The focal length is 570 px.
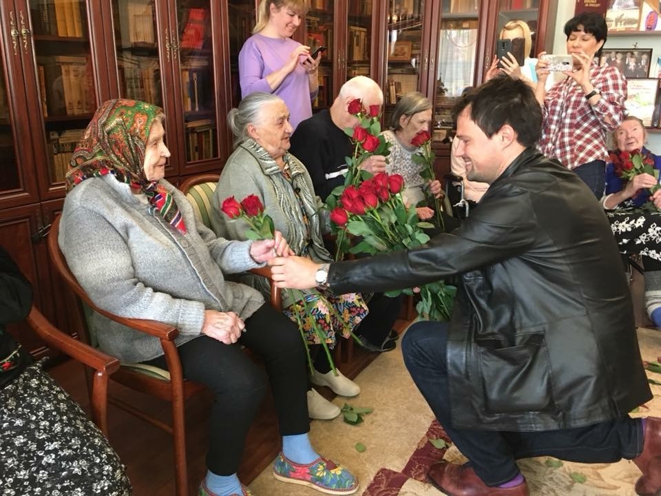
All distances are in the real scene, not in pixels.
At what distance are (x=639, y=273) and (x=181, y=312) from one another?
2.99 metres

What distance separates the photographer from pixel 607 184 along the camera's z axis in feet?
10.2

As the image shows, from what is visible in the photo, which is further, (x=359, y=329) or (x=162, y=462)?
(x=359, y=329)

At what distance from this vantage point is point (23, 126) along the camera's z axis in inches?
81.3

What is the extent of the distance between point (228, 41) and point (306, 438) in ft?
6.37

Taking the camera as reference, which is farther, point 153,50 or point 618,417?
point 153,50

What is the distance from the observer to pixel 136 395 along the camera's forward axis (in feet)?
7.43

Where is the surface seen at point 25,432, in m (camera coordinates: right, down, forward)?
(-0.64, 0.39, 1.20)

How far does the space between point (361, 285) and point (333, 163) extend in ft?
3.87

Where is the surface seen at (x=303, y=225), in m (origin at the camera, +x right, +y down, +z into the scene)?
(-0.10, -0.08, 2.13)

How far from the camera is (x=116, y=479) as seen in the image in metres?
1.22

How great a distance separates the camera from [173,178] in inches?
106

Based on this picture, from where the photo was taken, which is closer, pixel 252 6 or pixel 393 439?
pixel 393 439

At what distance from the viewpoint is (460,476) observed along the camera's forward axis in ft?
5.70

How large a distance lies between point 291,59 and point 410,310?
1.40 m

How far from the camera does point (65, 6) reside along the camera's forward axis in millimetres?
2152

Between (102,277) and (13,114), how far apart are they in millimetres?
959

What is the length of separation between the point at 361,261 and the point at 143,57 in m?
1.56

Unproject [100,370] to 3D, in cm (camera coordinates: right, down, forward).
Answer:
(-54, 29, 134)

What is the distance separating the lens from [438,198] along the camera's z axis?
288 cm

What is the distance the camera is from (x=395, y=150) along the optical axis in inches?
117

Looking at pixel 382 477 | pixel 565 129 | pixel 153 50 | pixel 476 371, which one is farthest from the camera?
pixel 565 129

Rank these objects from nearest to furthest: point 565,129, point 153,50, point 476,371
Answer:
1. point 476,371
2. point 153,50
3. point 565,129
